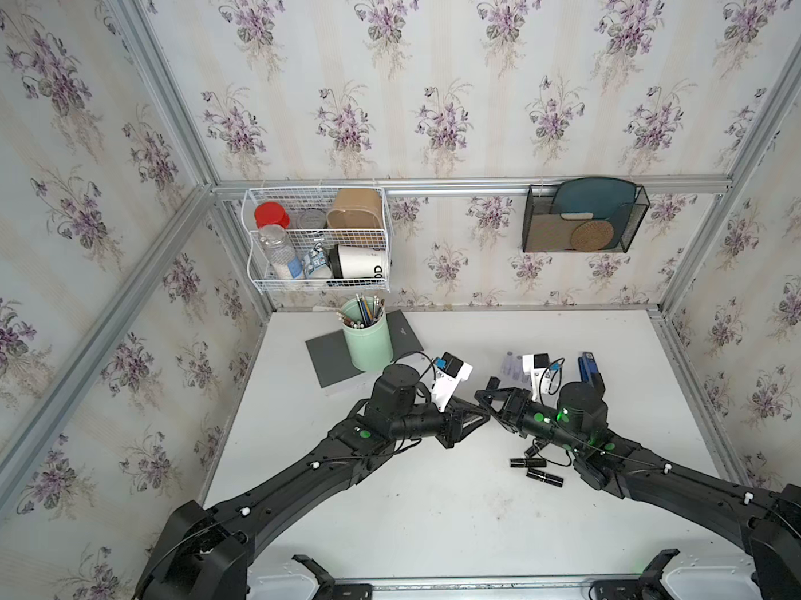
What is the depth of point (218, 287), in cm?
102.6
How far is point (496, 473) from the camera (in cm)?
91.2
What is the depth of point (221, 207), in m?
0.97
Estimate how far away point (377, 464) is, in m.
0.60
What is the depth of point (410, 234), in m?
1.10
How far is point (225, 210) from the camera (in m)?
0.98
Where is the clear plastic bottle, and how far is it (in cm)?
(278, 255), 92.8 cm
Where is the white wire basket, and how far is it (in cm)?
(317, 239), 95.5 cm
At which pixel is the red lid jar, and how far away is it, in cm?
(266, 213), 92.6 cm
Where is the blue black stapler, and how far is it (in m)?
(587, 364), 1.069 m
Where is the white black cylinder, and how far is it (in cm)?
(345, 262), 95.6 cm
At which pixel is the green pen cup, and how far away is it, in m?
(366, 326), 0.918 m
